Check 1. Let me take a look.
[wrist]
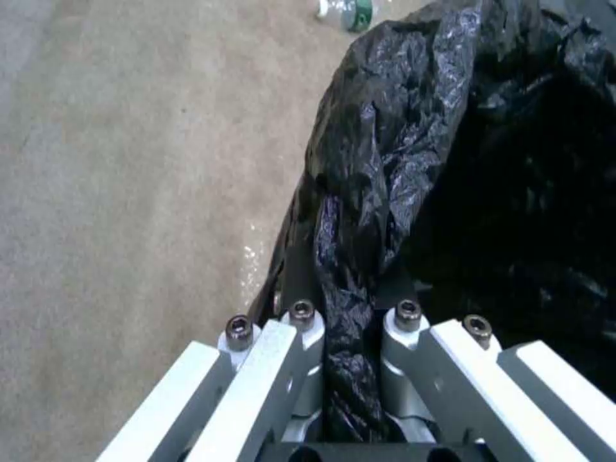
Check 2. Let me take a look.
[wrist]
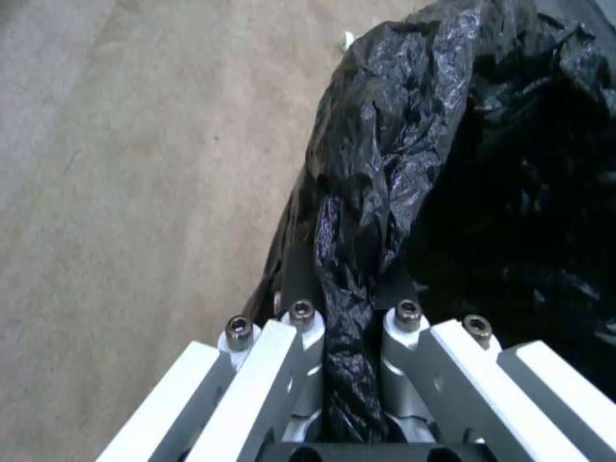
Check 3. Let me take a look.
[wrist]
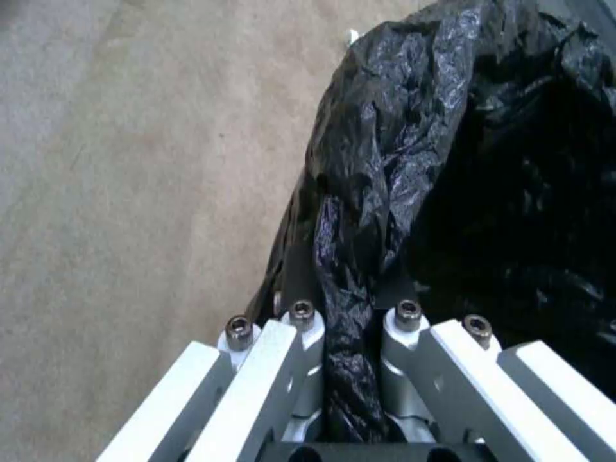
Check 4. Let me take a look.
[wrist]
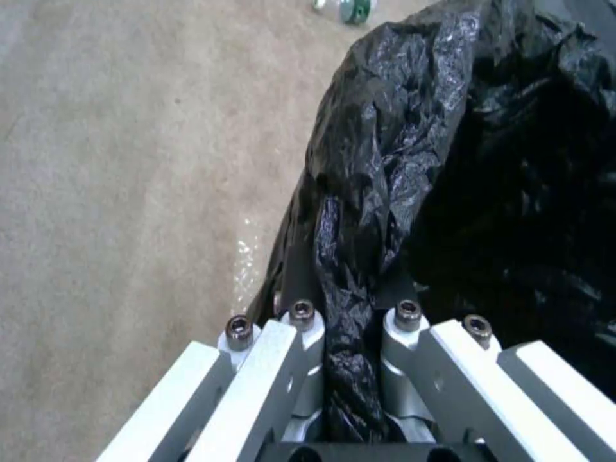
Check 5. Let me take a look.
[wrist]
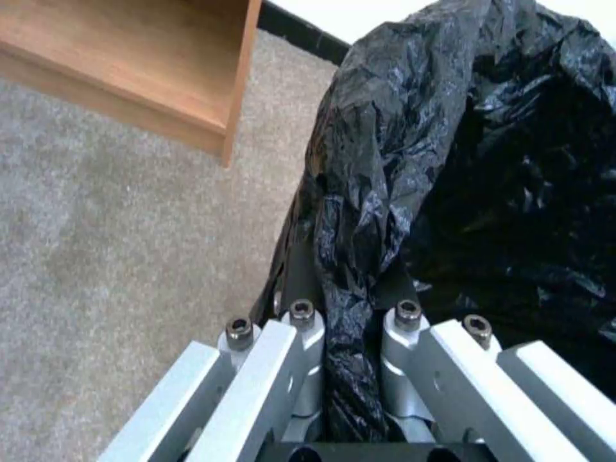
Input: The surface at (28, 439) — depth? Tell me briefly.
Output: Its depth is about 31.9 centimeters.
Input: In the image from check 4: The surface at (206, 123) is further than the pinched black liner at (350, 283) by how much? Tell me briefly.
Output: by 43.4 centimeters
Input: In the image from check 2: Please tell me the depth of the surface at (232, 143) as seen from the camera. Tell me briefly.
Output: The surface at (232, 143) sits about 56.9 centimeters away.
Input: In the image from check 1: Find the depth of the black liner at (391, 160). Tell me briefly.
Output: Roughly 11.2 centimeters from the viewpoint.
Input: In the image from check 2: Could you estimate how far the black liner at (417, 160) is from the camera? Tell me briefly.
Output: Estimated at 11.5 centimeters.
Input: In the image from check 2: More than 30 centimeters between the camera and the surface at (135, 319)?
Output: Yes
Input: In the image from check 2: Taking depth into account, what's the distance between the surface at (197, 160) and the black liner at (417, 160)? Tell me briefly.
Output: It's about 47.7 centimeters.
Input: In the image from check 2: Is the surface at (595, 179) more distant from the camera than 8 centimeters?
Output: Yes
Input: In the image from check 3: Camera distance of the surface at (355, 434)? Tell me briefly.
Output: It's about 9.2 centimeters away.
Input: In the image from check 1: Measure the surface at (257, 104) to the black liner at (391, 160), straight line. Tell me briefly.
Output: Around 54.2 centimeters, point to point.
